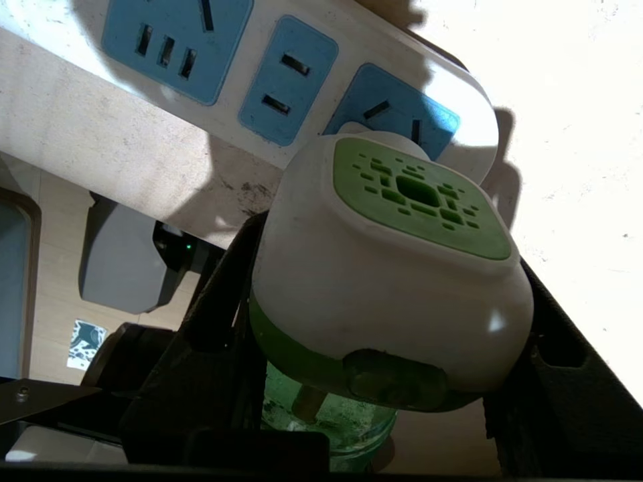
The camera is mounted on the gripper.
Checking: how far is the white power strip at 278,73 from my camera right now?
5.5 in
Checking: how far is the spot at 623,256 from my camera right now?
6.9 in
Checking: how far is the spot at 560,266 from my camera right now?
7.2 in
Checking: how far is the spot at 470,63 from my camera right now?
5.7 in
